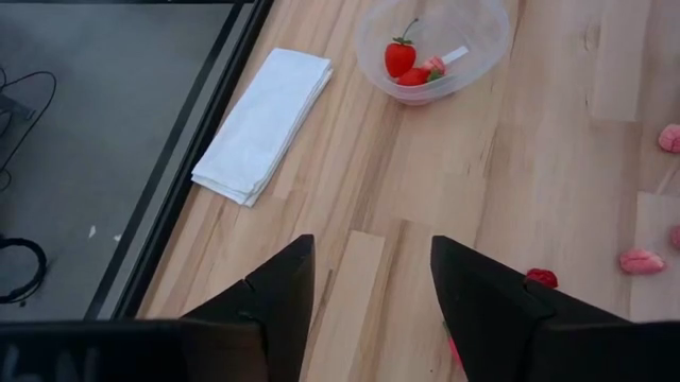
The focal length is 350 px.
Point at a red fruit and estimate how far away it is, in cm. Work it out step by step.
Pixel: (400, 52)
Edge pixels: (387, 47), (413, 48)
Apparent size = √((413 − 387)² + (48 − 47)²) = 26 px
Physical size ≈ 3.4 cm
Depth = focal length × physical size / apparent size = 350 × 3.4 / 26 = 45.8 cm
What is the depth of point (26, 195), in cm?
183.1
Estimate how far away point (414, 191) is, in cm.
39.9
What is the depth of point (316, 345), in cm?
36.8
